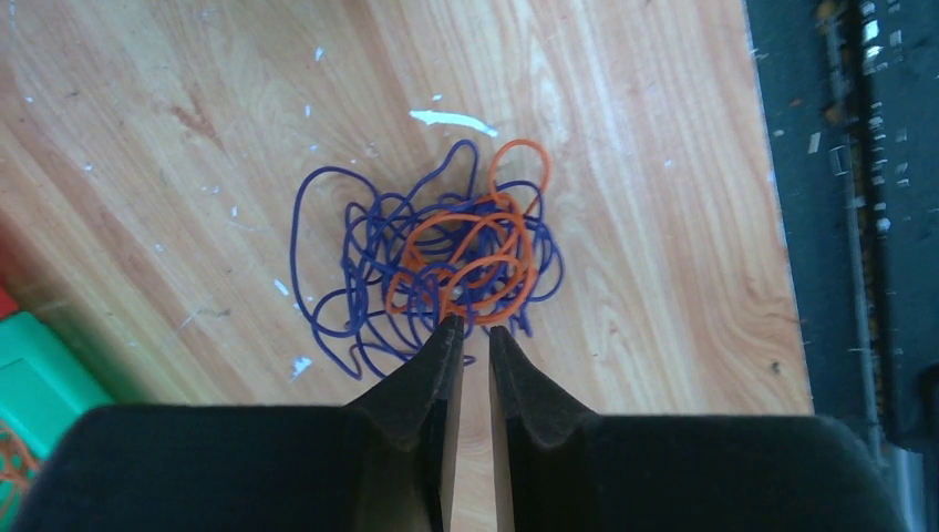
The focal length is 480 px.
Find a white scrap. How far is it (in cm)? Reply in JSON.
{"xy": [432, 116], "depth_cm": 18.3}
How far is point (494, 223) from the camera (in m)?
0.177
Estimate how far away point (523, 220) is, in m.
0.190
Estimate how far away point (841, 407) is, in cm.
25.4
